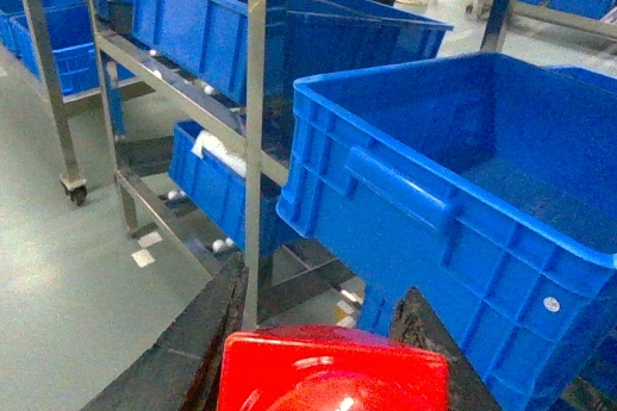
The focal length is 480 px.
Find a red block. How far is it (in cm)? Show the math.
Location: (332, 374)
Edges: (222, 371), (447, 371)
Span in pixels = 447 - 222 = 225 px
True span ≈ 3.1 cm
Distance from the camera = focal length × true span / span in pixels = 480 × 3.1 / 225 = 6.6 cm
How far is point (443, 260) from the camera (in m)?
0.385
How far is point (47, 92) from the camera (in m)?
1.384
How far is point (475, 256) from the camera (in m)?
0.366
